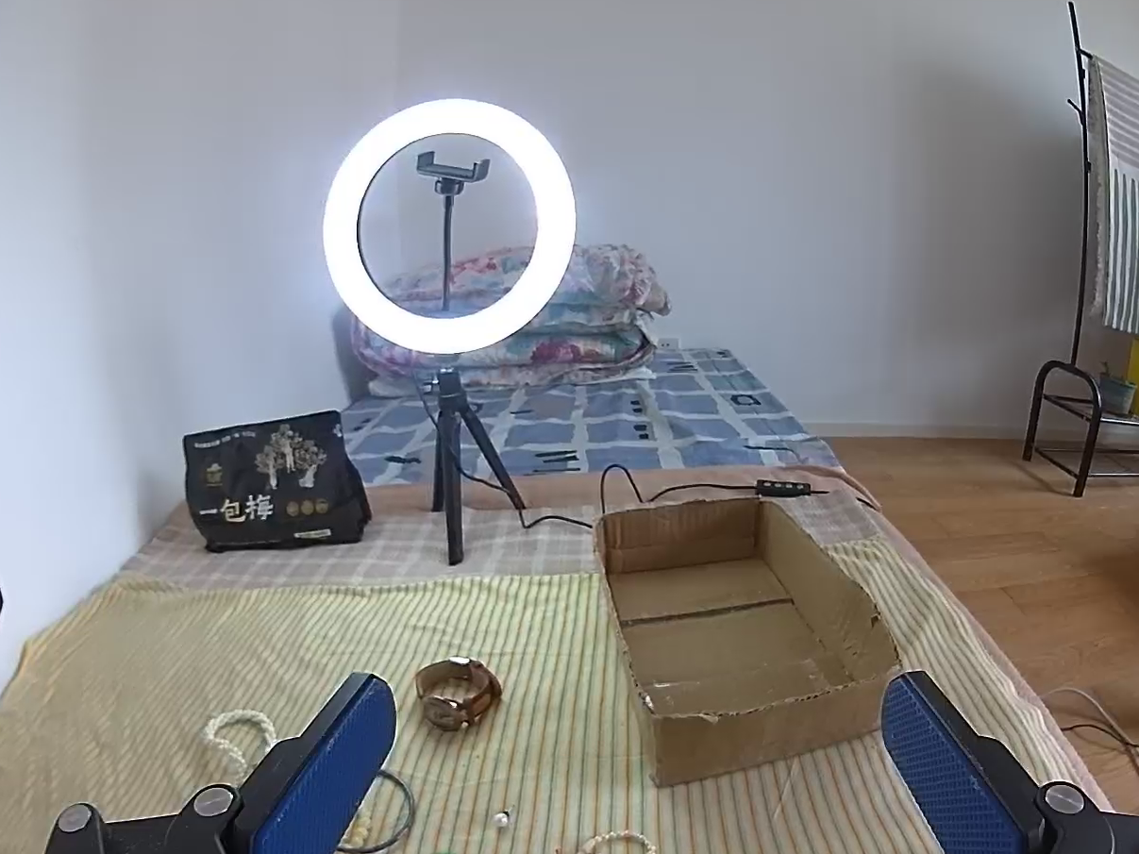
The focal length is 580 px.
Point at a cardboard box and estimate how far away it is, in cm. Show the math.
Pixel: (757, 648)
Endpoints: (627, 653), (867, 595)
Span in pixels = sqrt((867 - 627)^2 + (653 - 595)^2) = 247 px
True span ≈ 18.5 cm
Depth = focal length * true span / span in pixels = 580 * 18.5 / 247 = 43.4 cm
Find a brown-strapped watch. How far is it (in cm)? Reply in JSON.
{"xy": [448, 712], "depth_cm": 36.2}
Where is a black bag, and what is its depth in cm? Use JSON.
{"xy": [280, 482], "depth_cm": 58.3}
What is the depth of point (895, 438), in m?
1.910
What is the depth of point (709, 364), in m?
1.529
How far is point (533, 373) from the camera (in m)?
1.314
